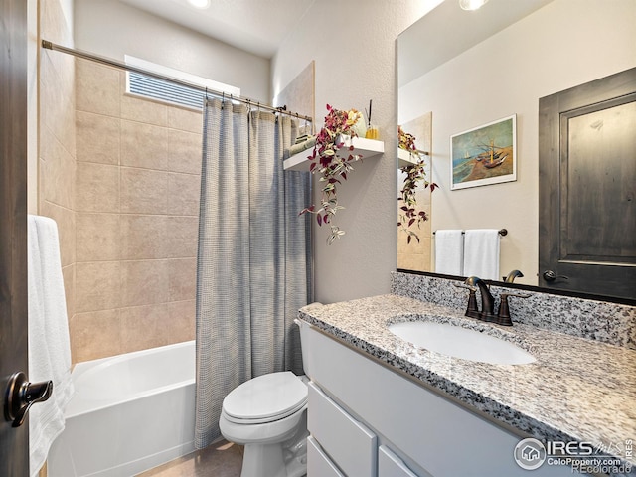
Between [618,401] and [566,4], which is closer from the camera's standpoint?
[618,401]

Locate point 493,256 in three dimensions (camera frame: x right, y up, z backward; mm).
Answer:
(609, -64, -932)

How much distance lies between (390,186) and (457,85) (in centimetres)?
47

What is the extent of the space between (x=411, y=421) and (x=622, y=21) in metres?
1.12

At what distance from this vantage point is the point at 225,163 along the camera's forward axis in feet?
5.15

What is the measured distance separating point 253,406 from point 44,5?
2149 millimetres

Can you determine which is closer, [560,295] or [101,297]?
[560,295]

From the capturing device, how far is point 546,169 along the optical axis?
0.81 metres

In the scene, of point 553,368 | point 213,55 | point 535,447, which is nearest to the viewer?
point 535,447

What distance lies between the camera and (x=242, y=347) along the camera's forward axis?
1.64 meters

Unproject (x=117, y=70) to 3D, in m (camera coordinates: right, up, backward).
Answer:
(-1.41, 1.19, -1.89)

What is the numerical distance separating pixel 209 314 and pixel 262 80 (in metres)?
2.12

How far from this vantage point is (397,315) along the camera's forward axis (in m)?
0.95

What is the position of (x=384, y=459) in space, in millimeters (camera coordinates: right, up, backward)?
(163, -546, -664)

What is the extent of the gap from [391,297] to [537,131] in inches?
31.1

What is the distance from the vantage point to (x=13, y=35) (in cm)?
48

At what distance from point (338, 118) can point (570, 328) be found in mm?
1153

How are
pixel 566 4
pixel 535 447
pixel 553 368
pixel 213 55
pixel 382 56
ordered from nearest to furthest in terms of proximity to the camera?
pixel 535 447 < pixel 553 368 < pixel 566 4 < pixel 382 56 < pixel 213 55

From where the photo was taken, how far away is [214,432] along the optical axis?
5.11 feet

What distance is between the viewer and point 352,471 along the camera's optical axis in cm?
76

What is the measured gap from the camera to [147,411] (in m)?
1.46

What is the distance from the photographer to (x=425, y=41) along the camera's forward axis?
1.13m

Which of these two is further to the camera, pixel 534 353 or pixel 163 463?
pixel 163 463
